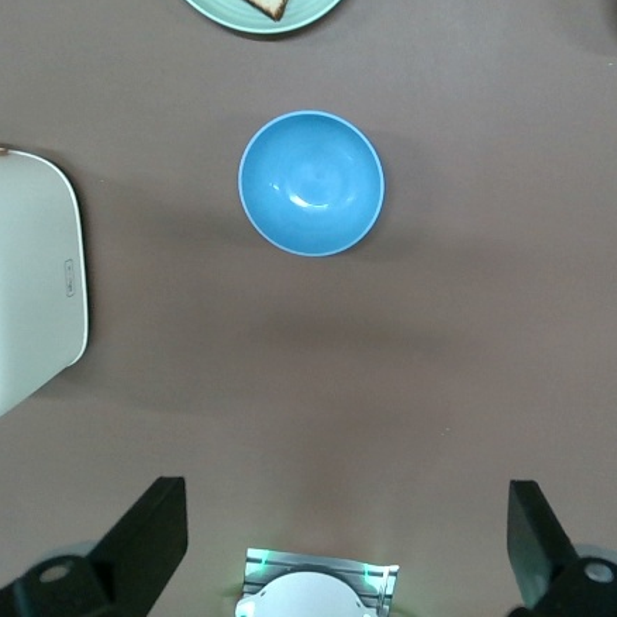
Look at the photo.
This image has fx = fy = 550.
To grasp the blue bowl at (310, 169), the jaws have to slide left.
The side offset from the fingertips to the white toaster works out to 12.1 inches to the left.
In the gripper's frame, the blue bowl at (310, 169) sits relative to its pointing line, up or down, at 5.6 inches up.
